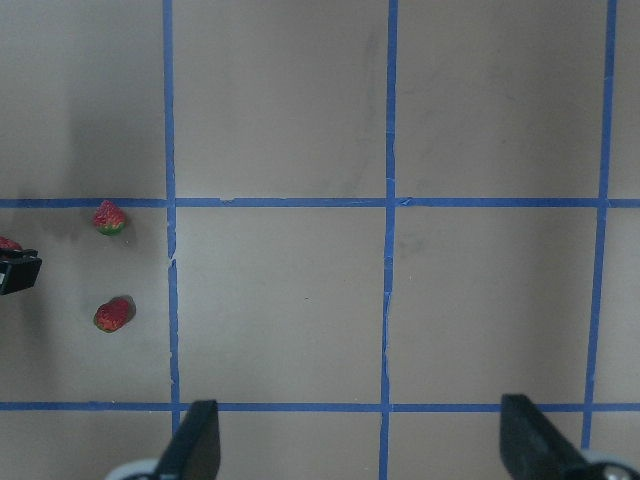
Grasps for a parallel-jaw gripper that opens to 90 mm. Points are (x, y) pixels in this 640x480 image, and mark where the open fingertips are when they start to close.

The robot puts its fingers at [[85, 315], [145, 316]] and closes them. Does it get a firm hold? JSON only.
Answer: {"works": true}

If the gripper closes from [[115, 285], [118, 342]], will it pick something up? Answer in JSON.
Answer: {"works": true}

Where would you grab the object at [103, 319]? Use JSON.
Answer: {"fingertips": [[102, 294], [128, 333]]}

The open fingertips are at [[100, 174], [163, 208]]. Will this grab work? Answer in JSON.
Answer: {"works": false, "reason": "misses"}

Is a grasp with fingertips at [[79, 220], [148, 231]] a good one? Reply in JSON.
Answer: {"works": true}

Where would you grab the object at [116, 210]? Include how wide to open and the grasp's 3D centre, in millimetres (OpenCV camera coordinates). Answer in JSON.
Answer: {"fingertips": [[91, 217], [137, 218]], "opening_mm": 50, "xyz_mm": [-228, -26, 512]}

